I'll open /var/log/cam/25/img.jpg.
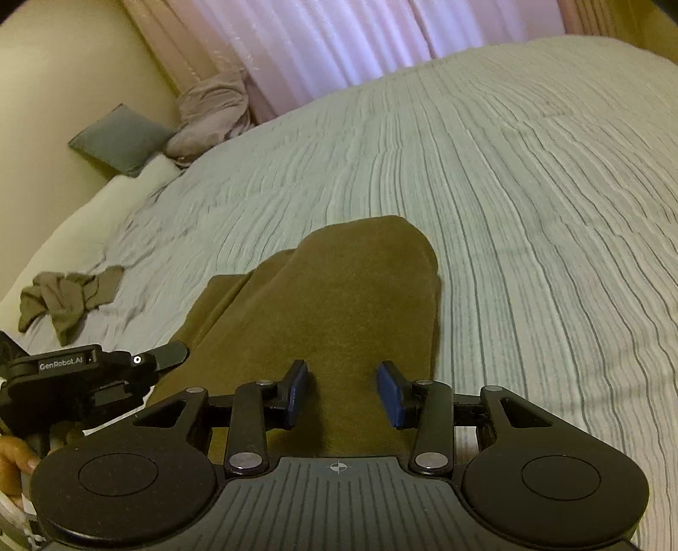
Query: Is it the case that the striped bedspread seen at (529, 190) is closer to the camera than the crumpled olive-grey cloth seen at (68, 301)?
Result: Yes.
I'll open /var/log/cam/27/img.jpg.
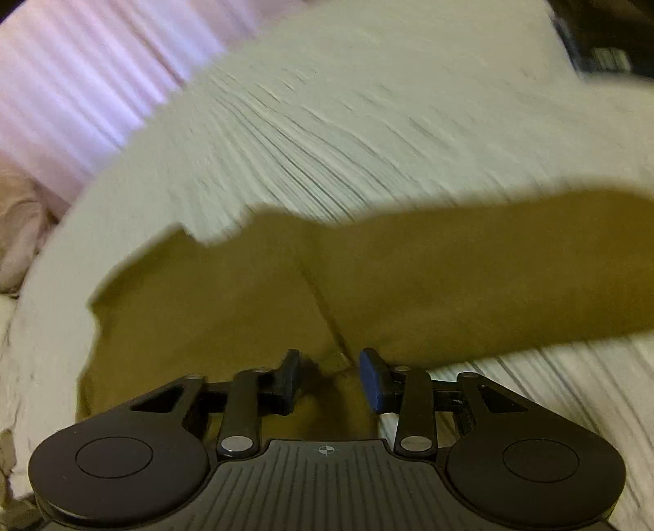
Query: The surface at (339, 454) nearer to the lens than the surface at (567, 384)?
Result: Yes.
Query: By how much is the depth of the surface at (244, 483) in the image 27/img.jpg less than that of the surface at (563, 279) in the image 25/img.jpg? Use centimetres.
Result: 12.6 cm.
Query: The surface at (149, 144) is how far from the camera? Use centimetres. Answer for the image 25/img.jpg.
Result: Approx. 124.3 cm.
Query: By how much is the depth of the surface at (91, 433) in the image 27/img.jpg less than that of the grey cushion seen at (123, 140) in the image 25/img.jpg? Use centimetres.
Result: 110.3 cm.
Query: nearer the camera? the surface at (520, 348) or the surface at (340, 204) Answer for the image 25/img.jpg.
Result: The surface at (520, 348).
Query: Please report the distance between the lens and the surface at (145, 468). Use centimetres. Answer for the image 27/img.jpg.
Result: Approx. 4.3 cm.
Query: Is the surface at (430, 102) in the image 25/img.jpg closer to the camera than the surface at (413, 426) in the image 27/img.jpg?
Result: No.
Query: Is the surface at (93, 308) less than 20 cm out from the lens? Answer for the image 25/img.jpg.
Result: No.
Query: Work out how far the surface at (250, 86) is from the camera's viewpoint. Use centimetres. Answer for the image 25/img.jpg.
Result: Approx. 119.8 cm.
